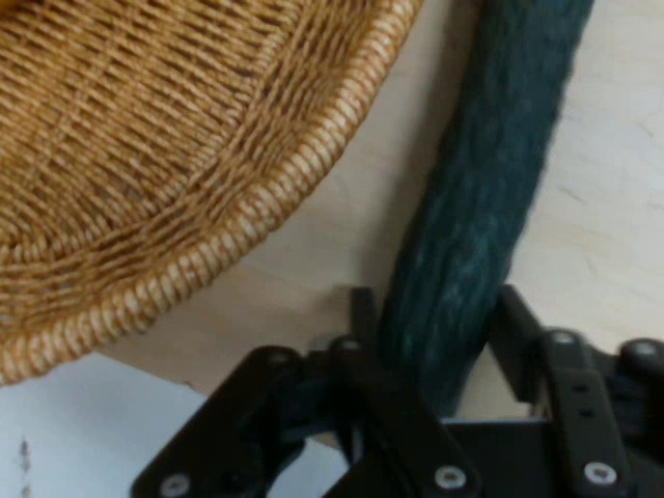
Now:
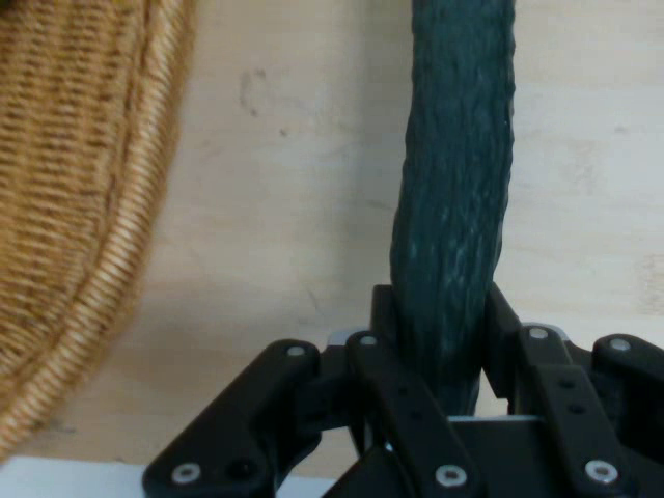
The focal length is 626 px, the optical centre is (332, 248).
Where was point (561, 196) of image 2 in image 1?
out of view
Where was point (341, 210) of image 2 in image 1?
hidden
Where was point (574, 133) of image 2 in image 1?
out of view
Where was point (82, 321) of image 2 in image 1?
[260, 210]
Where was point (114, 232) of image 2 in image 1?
[327, 114]
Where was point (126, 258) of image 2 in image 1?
[330, 151]
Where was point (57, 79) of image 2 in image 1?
out of view
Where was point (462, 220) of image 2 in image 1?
moved
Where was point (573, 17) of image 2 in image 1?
out of view
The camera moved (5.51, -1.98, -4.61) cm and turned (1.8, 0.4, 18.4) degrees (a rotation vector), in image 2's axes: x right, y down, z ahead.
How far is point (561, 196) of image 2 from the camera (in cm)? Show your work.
In image 1: out of view, so can't triangulate
Estimated depth ≈ 27.0 cm
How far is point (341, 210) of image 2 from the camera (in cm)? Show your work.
In image 1: hidden, so can't triangulate
Estimated depth ≈ 27.3 cm
